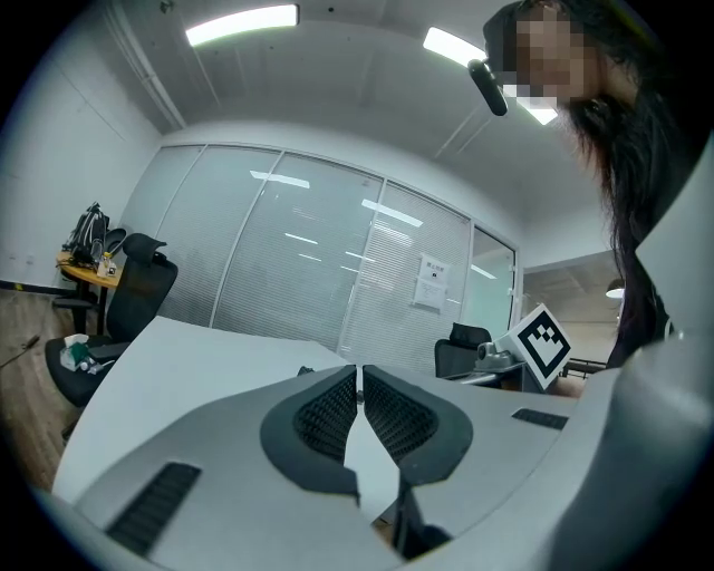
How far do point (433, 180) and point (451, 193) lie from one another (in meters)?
0.26

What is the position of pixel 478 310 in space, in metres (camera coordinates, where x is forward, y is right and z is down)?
(1.628, 1.330, 0.286)

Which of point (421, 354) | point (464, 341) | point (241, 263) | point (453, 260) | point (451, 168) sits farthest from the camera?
point (451, 168)

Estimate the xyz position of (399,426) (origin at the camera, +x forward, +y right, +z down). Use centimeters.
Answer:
(6.7, 2.1, 7.0)

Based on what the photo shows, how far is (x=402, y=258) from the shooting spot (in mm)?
1458

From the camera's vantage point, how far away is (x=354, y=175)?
1467mm

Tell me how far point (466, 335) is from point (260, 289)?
1.63 m

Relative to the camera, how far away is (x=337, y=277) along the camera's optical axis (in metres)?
1.34

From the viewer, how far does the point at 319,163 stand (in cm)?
141.8

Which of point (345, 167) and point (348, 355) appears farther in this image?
point (345, 167)

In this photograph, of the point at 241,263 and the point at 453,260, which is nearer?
the point at 241,263

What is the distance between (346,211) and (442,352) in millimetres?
1383

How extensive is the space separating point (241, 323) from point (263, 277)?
1.372ft

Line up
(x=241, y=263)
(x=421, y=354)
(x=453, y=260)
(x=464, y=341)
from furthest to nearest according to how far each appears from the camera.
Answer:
(x=453, y=260) → (x=421, y=354) → (x=241, y=263) → (x=464, y=341)

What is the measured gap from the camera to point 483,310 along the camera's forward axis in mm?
1651

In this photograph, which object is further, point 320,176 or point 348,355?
point 320,176

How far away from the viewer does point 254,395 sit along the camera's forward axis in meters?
0.07

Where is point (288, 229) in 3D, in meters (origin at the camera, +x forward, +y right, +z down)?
(1.307, -0.578, -0.464)

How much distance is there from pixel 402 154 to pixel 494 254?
1.66 meters

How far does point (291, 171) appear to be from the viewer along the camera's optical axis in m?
1.36

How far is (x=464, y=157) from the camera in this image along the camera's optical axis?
68.15 inches

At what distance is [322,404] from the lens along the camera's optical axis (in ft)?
0.23

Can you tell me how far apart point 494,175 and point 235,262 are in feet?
11.24
